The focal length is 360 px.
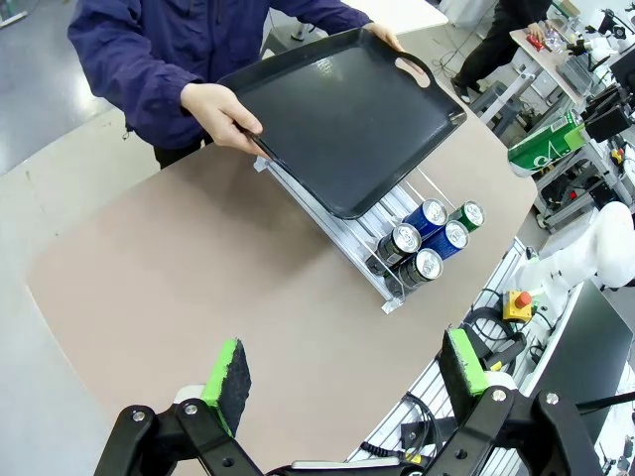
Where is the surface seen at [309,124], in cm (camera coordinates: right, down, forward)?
(-1.2, -18.8, 55.1)

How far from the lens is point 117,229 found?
550 mm

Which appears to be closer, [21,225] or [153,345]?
[153,345]

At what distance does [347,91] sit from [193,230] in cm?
36.4

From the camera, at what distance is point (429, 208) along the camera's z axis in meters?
0.581

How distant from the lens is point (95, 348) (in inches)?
18.43

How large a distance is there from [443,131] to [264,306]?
45.6 centimetres

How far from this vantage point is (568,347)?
84.8 cm

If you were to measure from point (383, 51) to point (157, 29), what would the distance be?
1.463 ft

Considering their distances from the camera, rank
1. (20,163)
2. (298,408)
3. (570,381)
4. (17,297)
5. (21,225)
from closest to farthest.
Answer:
(298,408)
(570,381)
(17,297)
(21,225)
(20,163)

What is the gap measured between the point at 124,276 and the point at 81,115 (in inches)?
62.75

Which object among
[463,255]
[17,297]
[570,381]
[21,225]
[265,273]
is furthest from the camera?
[21,225]

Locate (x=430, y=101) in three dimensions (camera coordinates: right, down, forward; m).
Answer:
(0.226, -0.280, 0.651)

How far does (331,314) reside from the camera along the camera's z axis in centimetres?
60.9

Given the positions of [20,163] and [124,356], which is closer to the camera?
[124,356]

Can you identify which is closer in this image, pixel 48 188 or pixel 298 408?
pixel 298 408

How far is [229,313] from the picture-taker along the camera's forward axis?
0.557m

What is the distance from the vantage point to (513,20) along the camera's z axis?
166.2 cm

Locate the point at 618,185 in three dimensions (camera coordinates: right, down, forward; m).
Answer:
(1.865, -0.350, 1.626)

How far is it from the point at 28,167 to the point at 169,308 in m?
1.541

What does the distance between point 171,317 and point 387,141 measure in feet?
1.507

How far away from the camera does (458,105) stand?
642mm

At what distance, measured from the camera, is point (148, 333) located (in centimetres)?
50.5
